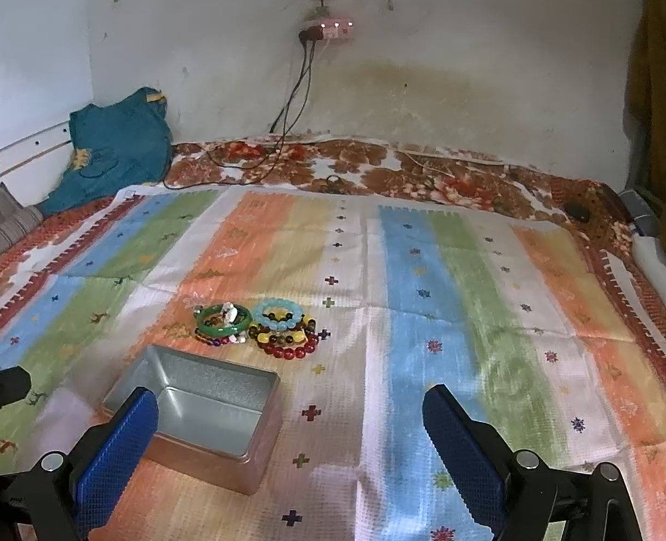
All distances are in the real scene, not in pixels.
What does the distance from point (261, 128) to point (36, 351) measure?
37.53 inches

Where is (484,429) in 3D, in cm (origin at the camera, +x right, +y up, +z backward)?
(4.5, -4.4, -8.1)

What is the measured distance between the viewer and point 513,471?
0.204ft

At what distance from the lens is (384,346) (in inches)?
15.27

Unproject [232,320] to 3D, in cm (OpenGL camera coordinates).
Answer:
(-12.2, -6.0, -39.4)

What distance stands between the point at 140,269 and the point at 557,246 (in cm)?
88.1

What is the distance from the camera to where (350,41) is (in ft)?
2.79

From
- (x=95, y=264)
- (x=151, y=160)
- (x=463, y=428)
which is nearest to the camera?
(x=463, y=428)

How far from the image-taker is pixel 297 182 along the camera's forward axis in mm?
856

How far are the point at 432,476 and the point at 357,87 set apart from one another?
3.341 ft

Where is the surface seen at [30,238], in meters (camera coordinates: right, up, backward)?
(-0.758, 0.107, -0.586)

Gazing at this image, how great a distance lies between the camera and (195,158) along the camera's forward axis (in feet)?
3.13

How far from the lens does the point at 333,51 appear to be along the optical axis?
87.7 cm

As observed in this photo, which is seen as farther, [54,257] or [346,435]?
[54,257]

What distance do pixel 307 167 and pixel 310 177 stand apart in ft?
0.20

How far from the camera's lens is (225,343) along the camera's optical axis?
38.5 cm

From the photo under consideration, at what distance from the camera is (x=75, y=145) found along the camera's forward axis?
893 mm

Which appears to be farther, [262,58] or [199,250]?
[262,58]

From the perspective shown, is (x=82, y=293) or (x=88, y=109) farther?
(x=88, y=109)

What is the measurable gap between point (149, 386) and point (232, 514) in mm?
151

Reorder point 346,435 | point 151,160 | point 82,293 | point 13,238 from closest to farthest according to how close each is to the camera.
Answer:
point 346,435
point 82,293
point 13,238
point 151,160

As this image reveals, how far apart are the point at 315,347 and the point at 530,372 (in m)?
0.28

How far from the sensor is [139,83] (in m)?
0.97
